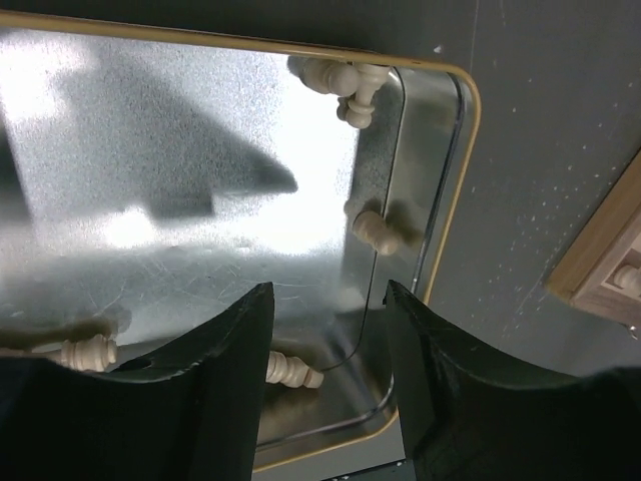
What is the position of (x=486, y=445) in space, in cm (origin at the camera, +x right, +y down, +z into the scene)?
(2.4, 3.1, 5.8)

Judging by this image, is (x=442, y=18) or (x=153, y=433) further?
(x=442, y=18)

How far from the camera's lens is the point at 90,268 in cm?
16.6

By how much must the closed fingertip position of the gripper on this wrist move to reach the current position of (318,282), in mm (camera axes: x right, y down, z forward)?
(-5, 3, 66)

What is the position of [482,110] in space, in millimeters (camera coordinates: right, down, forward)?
(84, -70, 209)

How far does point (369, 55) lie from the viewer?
11.8cm

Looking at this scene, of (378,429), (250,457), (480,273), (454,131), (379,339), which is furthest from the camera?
(480,273)

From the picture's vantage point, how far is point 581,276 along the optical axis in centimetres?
28.3

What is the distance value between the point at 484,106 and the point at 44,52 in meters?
0.195

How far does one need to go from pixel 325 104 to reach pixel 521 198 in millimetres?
153

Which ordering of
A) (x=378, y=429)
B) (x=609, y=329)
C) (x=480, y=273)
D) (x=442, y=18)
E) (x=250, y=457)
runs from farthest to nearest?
(x=609, y=329) > (x=480, y=273) > (x=378, y=429) > (x=442, y=18) > (x=250, y=457)

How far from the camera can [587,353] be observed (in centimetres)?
39.0

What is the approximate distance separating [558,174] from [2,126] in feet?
0.950

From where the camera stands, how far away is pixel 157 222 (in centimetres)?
16.8

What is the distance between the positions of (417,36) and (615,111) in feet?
0.524

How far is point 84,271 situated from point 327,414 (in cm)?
14.3

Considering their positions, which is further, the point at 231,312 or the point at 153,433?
the point at 231,312

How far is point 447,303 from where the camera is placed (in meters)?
0.271

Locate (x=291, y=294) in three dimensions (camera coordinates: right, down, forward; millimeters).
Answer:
(-18, 29, 212)

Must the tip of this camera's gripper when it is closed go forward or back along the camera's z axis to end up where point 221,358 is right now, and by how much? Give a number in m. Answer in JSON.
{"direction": "back", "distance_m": 0.070}

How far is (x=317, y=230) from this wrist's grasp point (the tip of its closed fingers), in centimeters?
5.7

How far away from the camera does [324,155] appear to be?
18.3cm

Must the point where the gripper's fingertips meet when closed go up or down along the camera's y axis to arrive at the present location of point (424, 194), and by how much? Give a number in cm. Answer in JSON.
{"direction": "up", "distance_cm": 4.0}

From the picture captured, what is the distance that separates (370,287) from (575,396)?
0.195m

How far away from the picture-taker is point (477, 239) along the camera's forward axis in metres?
0.254

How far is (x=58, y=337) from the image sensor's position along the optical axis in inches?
6.89
